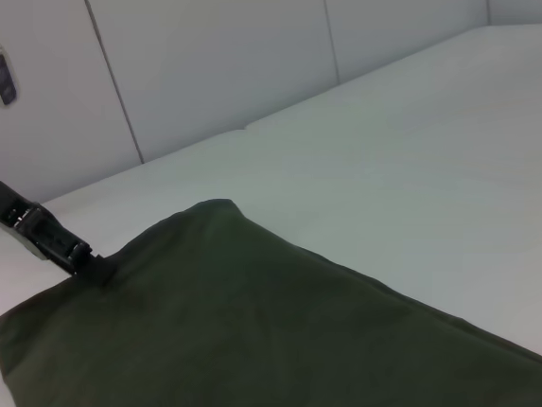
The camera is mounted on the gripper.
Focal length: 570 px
So how far is the pale panelled wall at [215, 54] from pixel [201, 43]?
(A) 48 millimetres
(B) 15 millimetres
(C) 27 millimetres
(C)
Depth to the pale panelled wall at [215, 54], please.
(A) 284 millimetres
(B) 886 millimetres
(C) 161 millimetres
(D) 501 millimetres
(B)
Which is farther out, pixel [252, 245] or pixel [22, 347]?
(A) pixel [22, 347]
(B) pixel [252, 245]
(B)
Please tell me whether the shirt at [263, 347] or pixel [85, 100] is farther from the camera.
(A) the shirt at [263, 347]
(B) pixel [85, 100]
(B)
Depth reading at pixel [327, 296]?
(A) 859 millimetres
(B) 409 millimetres
(B)
Report the depth value at pixel [42, 366].
(A) 154 millimetres
(B) 255 millimetres
(C) 421 millimetres
(C)
Which object has the greater depth, pixel [201, 43] or pixel [73, 258]?
(A) pixel [201, 43]
(B) pixel [73, 258]
(A)
